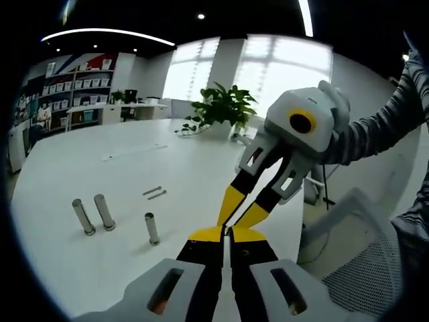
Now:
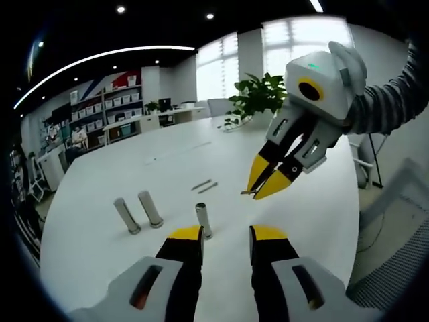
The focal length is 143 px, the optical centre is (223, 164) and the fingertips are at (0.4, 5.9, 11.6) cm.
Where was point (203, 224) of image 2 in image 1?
[151, 232]
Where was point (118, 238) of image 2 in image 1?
[75, 238]
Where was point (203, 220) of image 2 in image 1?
[151, 228]
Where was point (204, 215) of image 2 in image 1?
[151, 225]
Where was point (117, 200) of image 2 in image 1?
[75, 201]
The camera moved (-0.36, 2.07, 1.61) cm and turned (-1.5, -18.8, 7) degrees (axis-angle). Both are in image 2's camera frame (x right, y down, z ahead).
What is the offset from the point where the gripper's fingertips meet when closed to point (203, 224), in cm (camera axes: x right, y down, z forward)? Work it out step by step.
In image 1: (151, 232)
Lens distortion: too large to triangulate
Depth by eye ≈ 17.7 cm
Right of the camera ≈ -2.7 cm
Down from the camera ≈ 8.0 cm
Offset = (right, down, depth) - fingertips = (-2.7, 8.0, 17.7) - (0.4, 5.9, 11.6) = (-3.1, 2.1, 6.1) cm
Between the fingers? no
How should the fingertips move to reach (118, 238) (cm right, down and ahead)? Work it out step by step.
In image 1: (75, 238)
Lens distortion: too large to triangulate
Depth by eye ≈ 17.0 cm
Right of the camera ≈ -17.9 cm
Down from the camera ≈ 12.7 cm
Offset = (right, down, depth) - fingertips = (-17.9, 12.7, 17.0) - (0.4, 5.9, 11.6) = (-18.3, 6.8, 5.4) cm
Between the fingers? no
